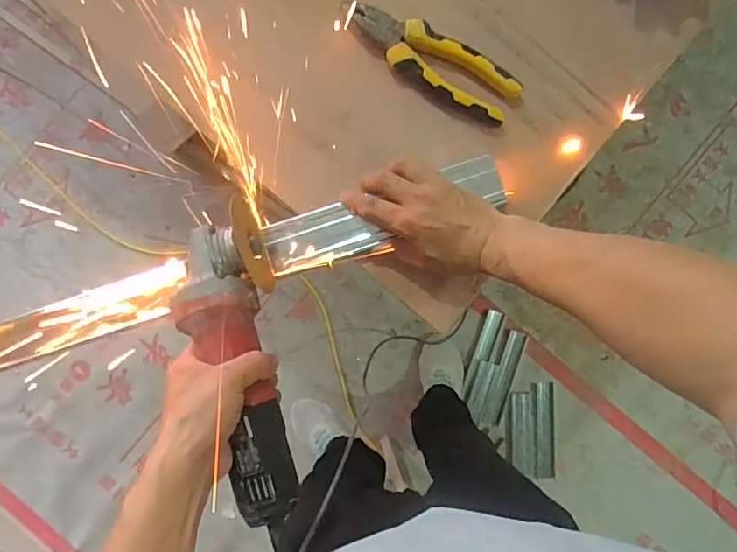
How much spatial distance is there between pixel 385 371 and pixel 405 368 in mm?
50

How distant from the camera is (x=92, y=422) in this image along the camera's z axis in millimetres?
1282

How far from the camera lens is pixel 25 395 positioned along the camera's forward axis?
125.4cm

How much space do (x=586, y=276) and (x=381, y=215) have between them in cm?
18.6

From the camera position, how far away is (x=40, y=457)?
1.236m

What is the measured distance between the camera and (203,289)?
43.5 centimetres

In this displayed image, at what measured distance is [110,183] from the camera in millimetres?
1280

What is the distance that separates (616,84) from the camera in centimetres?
50.1

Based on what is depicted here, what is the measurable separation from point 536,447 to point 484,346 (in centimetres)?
27.3

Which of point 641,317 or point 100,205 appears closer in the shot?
point 641,317

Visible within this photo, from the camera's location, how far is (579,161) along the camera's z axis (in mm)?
511

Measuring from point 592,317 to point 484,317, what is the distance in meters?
0.880

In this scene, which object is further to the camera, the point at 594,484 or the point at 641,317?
the point at 594,484

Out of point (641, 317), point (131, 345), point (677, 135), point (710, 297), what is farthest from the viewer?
point (131, 345)

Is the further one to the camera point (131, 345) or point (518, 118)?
point (131, 345)

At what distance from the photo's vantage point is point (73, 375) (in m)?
1.267

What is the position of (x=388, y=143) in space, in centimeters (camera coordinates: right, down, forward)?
(2.0, -13.4, 51.8)

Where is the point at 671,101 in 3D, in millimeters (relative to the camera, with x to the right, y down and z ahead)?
(693, -400, 1164)

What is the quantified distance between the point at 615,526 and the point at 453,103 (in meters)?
1.113

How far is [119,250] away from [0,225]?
0.289 m

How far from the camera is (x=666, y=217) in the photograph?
1.188 m

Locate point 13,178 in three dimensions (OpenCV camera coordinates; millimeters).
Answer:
(-890, -244, 1297)

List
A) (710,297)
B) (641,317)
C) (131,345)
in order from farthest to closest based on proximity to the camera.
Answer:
(131,345)
(641,317)
(710,297)
